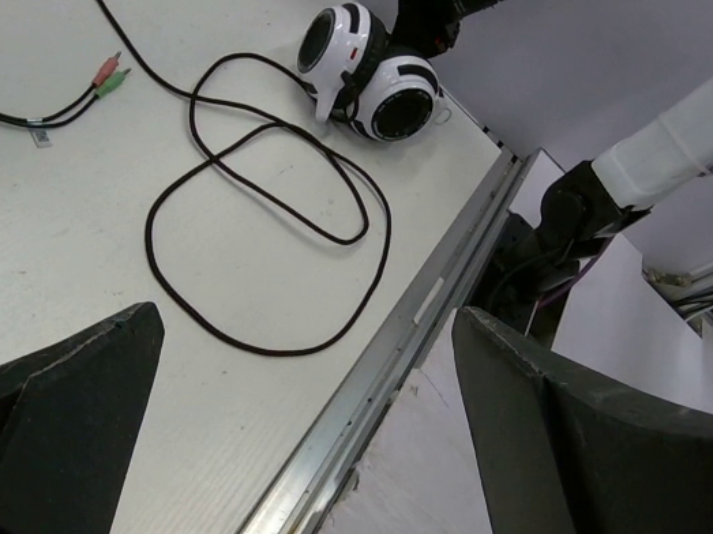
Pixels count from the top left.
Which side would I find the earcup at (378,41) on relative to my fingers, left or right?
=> right
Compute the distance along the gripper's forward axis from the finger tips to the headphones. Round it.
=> 37 cm
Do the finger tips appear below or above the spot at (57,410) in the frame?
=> above
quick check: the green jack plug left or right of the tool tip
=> left
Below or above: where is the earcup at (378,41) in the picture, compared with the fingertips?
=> above
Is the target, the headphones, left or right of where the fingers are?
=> right
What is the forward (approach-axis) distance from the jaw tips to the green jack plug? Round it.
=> 30 cm
